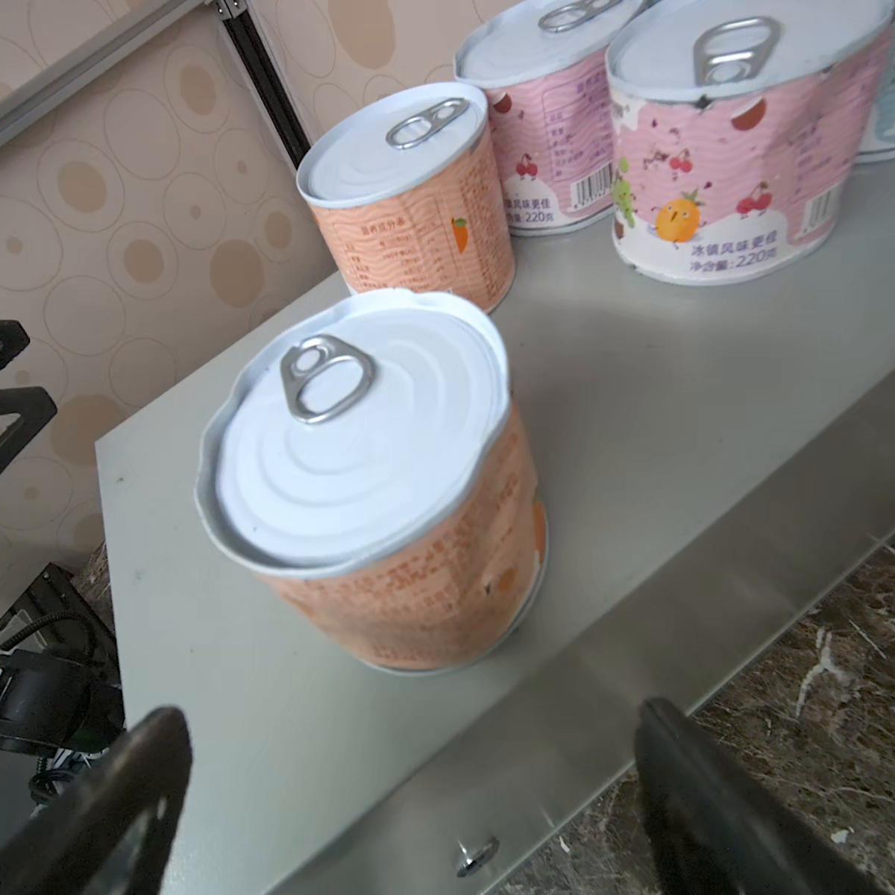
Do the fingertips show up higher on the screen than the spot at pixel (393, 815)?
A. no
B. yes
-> B.
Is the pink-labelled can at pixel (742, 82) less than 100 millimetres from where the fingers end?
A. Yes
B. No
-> B.
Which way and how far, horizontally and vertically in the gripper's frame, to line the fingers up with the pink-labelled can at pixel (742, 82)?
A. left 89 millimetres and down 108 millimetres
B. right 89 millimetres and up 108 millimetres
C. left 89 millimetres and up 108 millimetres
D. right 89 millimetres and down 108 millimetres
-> B.
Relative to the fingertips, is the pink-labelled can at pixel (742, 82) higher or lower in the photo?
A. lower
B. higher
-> B.
